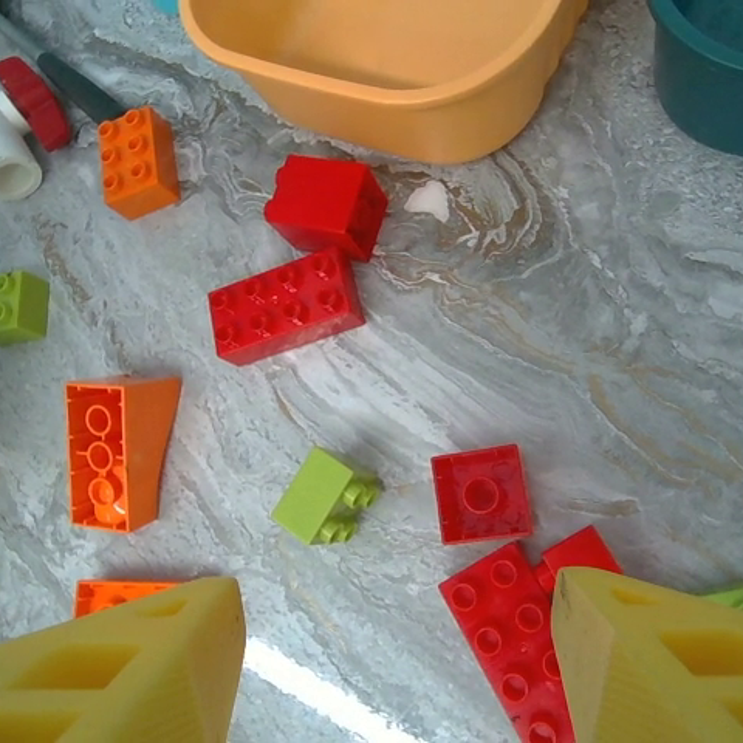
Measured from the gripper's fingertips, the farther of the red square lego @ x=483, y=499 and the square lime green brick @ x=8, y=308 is the square lime green brick.
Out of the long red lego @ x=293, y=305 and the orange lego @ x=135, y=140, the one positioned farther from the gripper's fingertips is the orange lego.
